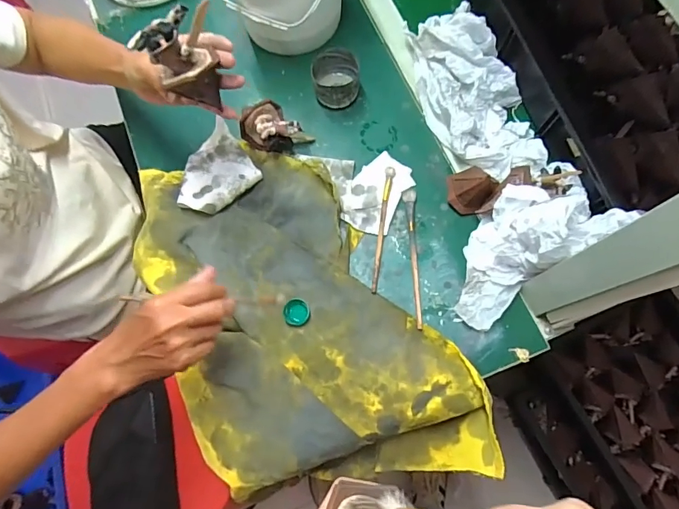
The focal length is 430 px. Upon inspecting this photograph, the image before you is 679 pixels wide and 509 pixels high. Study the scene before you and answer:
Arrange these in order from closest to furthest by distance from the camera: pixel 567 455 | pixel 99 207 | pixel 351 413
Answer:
pixel 351 413
pixel 99 207
pixel 567 455

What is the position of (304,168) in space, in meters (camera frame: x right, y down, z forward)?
(-0.047, -0.115, 0.580)

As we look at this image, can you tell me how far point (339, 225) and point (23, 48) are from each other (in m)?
0.447

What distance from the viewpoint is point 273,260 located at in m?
0.555

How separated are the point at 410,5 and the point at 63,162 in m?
0.567

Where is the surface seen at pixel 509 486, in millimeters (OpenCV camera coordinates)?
(428, 582, 1089)

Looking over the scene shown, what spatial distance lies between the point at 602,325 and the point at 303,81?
76.4 centimetres

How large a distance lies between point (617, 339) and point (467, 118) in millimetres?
653

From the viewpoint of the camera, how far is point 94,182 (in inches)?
24.88

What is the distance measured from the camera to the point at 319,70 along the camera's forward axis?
1.980ft

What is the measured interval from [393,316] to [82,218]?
0.446 metres

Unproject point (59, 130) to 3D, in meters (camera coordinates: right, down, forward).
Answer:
(-0.387, -0.171, 0.599)

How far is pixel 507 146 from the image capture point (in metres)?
0.583

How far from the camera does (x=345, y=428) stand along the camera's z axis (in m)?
0.498

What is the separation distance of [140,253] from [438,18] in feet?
1.667

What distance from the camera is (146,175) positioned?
0.575 meters

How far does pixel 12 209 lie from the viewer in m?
0.477

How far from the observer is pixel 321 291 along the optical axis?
54.1 cm

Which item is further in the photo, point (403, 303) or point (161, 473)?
point (161, 473)

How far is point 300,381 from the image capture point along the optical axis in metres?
0.498

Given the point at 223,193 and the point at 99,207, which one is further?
the point at 99,207

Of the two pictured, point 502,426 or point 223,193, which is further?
point 502,426

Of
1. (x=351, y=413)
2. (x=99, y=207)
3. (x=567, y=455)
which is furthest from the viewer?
(x=567, y=455)
